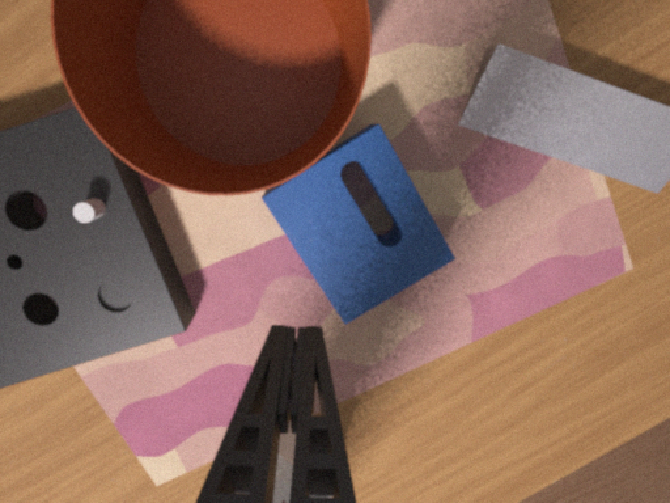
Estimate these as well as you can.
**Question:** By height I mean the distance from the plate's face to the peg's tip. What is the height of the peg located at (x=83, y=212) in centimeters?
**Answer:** 1.6

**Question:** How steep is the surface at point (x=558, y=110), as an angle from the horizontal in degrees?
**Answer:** 24

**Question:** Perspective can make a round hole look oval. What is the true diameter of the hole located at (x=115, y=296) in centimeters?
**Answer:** 2.1

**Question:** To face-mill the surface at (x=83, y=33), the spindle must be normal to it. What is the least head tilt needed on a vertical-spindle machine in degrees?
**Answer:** 87

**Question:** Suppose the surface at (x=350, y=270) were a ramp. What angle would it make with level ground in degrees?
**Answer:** 0

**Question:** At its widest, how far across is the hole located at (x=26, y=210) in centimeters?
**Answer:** 2.4

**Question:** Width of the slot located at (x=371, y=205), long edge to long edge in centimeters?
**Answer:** 1.6

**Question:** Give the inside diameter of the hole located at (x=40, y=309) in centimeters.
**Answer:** 2.2

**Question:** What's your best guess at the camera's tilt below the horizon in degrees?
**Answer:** 75

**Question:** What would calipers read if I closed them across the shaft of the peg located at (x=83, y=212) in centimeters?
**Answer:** 1.1

